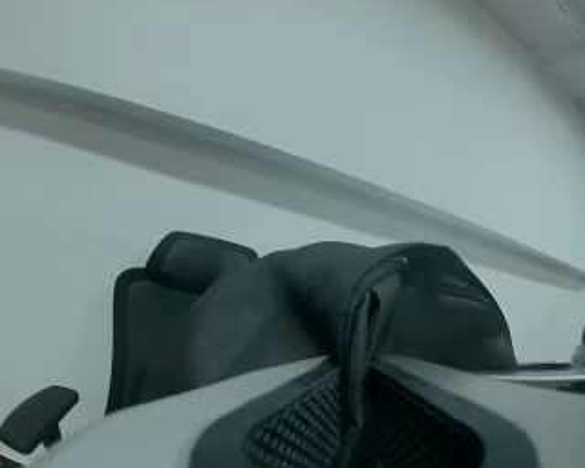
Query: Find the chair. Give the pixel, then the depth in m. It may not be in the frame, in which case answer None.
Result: (158,320), 0.857 m
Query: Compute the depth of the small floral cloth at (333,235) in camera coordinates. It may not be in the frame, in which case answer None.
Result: None
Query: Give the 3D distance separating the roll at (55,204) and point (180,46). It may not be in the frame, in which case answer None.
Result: None
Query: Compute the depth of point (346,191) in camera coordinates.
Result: 1.151 m.
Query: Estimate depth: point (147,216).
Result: 0.939 m.
